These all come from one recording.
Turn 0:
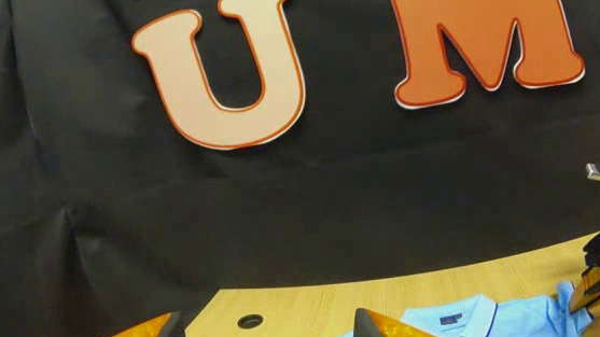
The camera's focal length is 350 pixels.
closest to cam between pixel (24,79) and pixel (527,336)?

Between pixel (24,79) and pixel (527,336), the one that comes first in depth is pixel (527,336).

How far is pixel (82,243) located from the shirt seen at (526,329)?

A straight line from pixel (82,243) to the shirt seen at (526,329) would be 90.2 centimeters long.

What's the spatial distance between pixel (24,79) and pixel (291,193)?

Going straight from pixel (24,79) to pixel (291,193) covers 69.3 centimeters.

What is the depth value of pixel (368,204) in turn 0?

The depth at pixel (368,204) in turn 0 is 63.5 centimeters.

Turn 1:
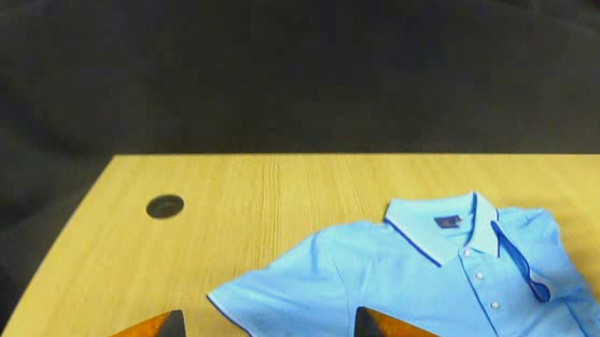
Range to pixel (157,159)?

In camera coordinates, pixel (157,159) has a depth of 54.2 centimeters.

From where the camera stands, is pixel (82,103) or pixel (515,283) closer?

Of pixel (82,103) and pixel (515,283), the one in front from the camera's view is pixel (515,283).

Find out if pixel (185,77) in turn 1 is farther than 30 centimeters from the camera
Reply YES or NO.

YES

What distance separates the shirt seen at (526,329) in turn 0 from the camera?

The distance from the camera to the shirt seen at (526,329) in turn 0 is 38.4 centimeters.

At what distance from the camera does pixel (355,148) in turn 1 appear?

From where the picture was taken, pixel (355,148) in turn 1 is about 54.9 centimeters away.

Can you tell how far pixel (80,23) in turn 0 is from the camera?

The image puts pixel (80,23) in turn 0 at a depth of 57.8 centimeters.

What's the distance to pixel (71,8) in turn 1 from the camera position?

The z-distance from the camera to pixel (71,8) in turn 1 is 32.9 centimeters.

